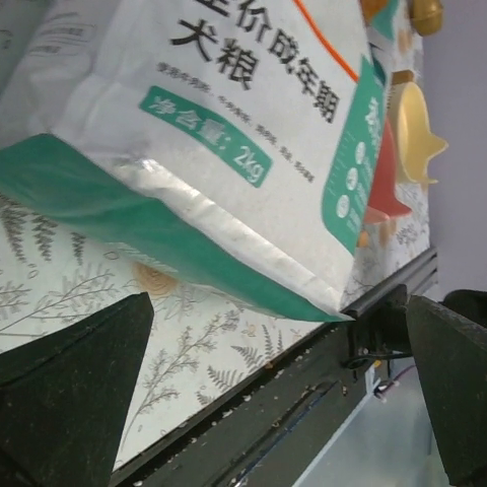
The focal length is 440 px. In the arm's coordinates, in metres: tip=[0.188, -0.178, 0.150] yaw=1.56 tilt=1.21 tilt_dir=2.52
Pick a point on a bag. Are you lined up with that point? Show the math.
Bag: pixel (184, 134)
Going straight down, the gripper lands at: (52, 283)
Gap right in the image: about -0.014 m (measured parallel to the ground, though from here the point appears right of the landing spot)
Gap up in the image: about 0.059 m
Image right, in the arm's axes = (cos(yaw), sin(yaw)) = (cos(1.56), sin(1.56)) = (0.011, 1.000)
Image up, in the arm's axes = (-sin(yaw), cos(yaw)) = (-1.000, 0.011)
Move = gap right * image right + gap up * image up = -0.014 * (0.011, 1.000) + 0.059 * (-1.000, 0.011) = (-0.059, -0.013) m
Target = tip + move = (0.188, -0.178) + (-0.059, -0.013) = (0.129, -0.191) m
Distance to move = sqrt((-0.059)^2 + (-0.013)^2) = 0.060 m
Lined up (within 0.02 m)? 0.060 >= 0.02, so no
